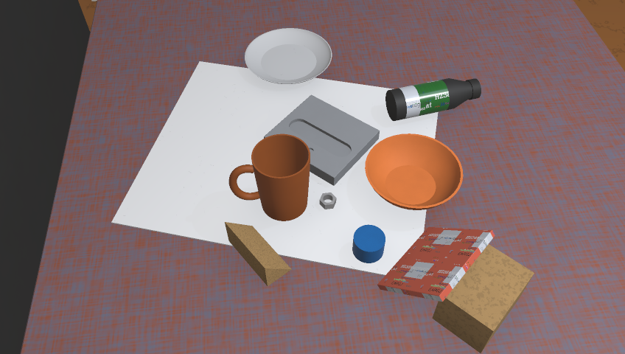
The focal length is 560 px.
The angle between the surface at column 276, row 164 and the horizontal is 87°.
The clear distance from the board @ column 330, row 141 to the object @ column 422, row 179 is 1 inch.
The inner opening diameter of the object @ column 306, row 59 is 5 inches.
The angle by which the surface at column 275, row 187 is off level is 87°.
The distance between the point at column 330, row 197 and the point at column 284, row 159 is 3 inches.
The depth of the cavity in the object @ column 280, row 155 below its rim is 4 inches.
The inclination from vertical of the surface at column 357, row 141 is 90°.
